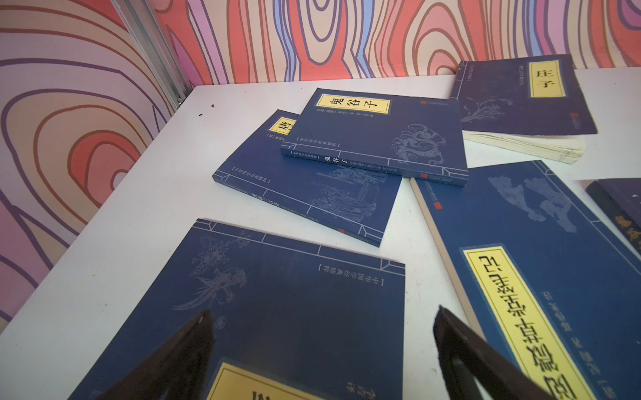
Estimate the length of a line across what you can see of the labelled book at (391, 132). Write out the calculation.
Actual span ≈ 18.6 cm
Edge pixels: (299, 117), (463, 144)
Span in pixels = sqrt((463 - 299)^2 + (144 - 117)^2) = 166 px
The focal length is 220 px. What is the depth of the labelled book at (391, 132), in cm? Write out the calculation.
Distance = focal length * actual span / span in pixels = 220 * 18.6 / 166 = 24.7 cm
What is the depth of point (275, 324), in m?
0.154
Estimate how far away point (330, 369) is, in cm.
13.6
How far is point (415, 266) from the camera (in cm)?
17.5
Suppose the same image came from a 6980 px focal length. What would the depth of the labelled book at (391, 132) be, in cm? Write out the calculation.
Distance = focal length * actual span / span in pixels = 6980 * 18.6 / 166 = 782.1 cm
